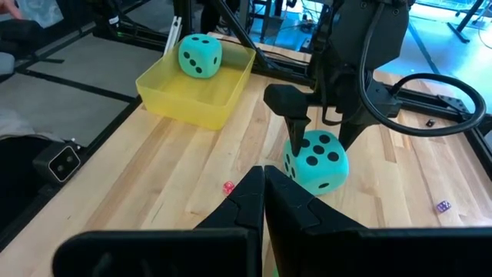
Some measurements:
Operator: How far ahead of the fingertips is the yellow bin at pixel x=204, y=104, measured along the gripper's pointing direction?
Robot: approximately 34.9 cm
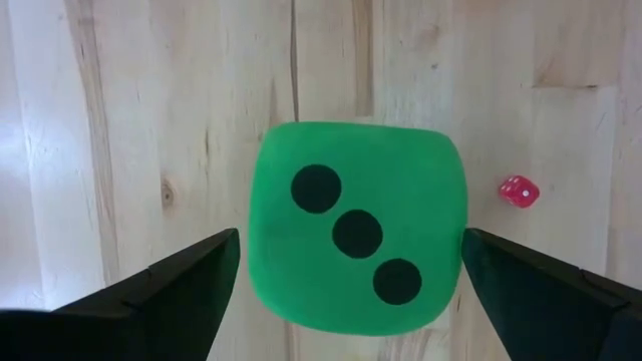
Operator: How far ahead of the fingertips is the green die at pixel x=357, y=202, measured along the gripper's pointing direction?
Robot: approximately 0.5 cm
